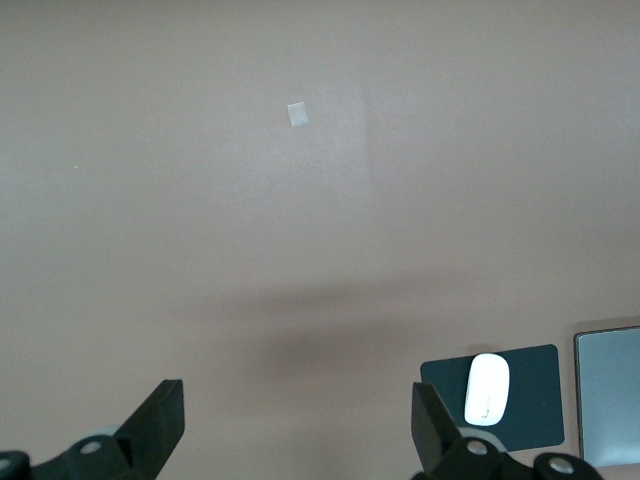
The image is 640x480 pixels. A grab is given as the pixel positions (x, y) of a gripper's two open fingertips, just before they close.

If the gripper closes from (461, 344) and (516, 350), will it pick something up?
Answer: No

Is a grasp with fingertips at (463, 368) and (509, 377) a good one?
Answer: Yes

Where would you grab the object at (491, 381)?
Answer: [[456, 386], [511, 389]]

